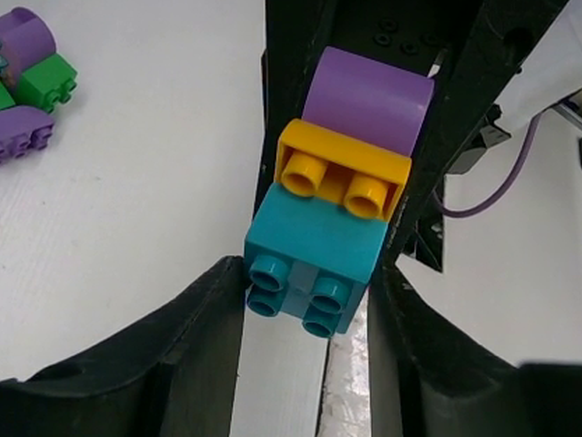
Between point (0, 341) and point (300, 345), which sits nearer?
point (0, 341)

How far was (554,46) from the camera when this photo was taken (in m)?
0.420

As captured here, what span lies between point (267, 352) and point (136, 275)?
117 mm

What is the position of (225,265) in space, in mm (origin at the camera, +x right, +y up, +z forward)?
(-16, -12, 137)

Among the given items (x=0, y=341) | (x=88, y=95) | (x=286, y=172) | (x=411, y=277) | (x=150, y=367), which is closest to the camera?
(x=150, y=367)

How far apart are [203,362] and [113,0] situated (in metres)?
0.455

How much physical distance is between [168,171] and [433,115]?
0.328 metres

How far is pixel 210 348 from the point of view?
0.106 m

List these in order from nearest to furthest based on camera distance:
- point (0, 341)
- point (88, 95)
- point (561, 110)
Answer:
point (0, 341)
point (88, 95)
point (561, 110)

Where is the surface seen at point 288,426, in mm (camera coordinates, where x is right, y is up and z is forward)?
(-2, -157, 415)

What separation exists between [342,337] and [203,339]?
390 mm

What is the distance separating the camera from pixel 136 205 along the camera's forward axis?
1.364 feet

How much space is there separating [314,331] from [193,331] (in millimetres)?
61

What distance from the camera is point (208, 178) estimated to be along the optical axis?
460mm

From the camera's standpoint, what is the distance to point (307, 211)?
0.134m

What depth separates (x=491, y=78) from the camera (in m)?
0.139

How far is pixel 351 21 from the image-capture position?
0.179 meters

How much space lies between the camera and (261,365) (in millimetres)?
422

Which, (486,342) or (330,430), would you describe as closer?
(330,430)

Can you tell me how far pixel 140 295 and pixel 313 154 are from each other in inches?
11.63

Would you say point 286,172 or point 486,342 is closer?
point 286,172

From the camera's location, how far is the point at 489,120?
1.485ft

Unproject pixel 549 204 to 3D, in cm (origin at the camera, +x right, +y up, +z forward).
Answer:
(36.9, 2.0, 75.7)
